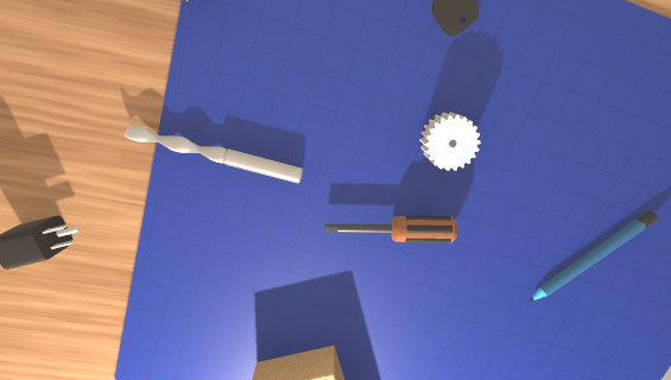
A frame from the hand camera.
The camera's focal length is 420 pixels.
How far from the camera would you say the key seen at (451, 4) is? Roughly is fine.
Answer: approx. 29 cm
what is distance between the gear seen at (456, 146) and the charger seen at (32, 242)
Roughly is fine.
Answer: approx. 31 cm
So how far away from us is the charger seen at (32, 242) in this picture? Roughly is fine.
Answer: approx. 31 cm
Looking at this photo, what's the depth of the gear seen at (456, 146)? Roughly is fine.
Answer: approx. 30 cm
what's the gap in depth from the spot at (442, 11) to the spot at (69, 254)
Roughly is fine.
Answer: approx. 6 cm
